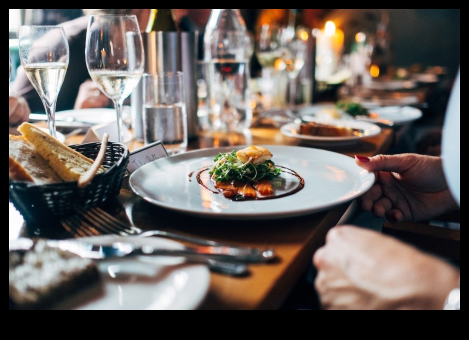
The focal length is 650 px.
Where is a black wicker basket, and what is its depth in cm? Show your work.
Position in the image: (69, 191)
Edge pixels: (20, 212), (127, 161)
Size in the image = √((127 − 20)² + (212 − 161)²) = 119 px
Actual size ≈ 12.5 cm
Distance = focal length × actual size ÷ size in the image = 650 × 12.5 ÷ 119 = 68.3 cm
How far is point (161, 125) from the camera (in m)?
1.022
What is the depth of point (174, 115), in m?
1.024
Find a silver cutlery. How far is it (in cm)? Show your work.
Position in the image: (117, 226)
Edge pixels: (65, 219), (269, 260)
Size in the image = √((269 − 65)² + (260 − 219)²) = 208 px
Actual size ≈ 20.9 cm
Distance = focal length × actual size ÷ size in the image = 650 × 20.9 ÷ 208 = 65.3 cm
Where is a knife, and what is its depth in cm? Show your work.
Position in the image: (163, 251)
Edge pixels: (49, 242), (274, 255)
Size in the image = √((274 − 49)² + (255 − 242)²) = 225 px
Actual size ≈ 21.0 cm
Distance = focal length × actual size ÷ size in the image = 650 × 21.0 ÷ 225 = 60.7 cm
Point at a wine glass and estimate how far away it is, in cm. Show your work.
Position in the image: (115, 58)
Edge pixels: (111, 14), (122, 142)
Size in the image = √((122 − 111)² + (142 − 14)²) = 128 px
Actual size ≈ 17.6 cm
Distance = focal length × actual size ÷ size in the image = 650 × 17.6 ÷ 128 = 89.4 cm
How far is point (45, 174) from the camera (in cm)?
73.0
